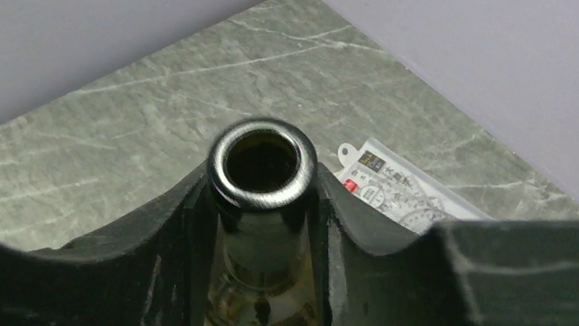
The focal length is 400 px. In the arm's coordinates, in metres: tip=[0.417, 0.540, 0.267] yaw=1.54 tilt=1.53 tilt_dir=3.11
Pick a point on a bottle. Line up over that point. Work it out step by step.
Bottle: pixel (262, 161)
Going straight down, the gripper lands at: (263, 172)
Offset right in the image ≈ -0.001 m
Offset up in the image ≈ -0.007 m (as if seen from straight overhead; perspective puts the point's pixel above the landing spot)
Image right, in the arm's axes = (cos(yaw), sin(yaw)) = (cos(1.54), sin(1.54)) = (0.031, 1.000)
Image up, in the arm's axes = (-sin(yaw), cos(yaw)) = (-1.000, 0.031)
Move = offset right × image right + offset up × image up = -0.001 × (0.031, 1.000) + (-0.007) × (-1.000, 0.031) = (0.007, -0.001) m
Goal = tip + move = (0.417, 0.540) + (0.007, -0.001) = (0.424, 0.539) m
Length of the move = √(0.007² + (-0.001)²) = 0.007 m
Already lined up (within 0.02 m)? 0.007 < 0.02, so yes
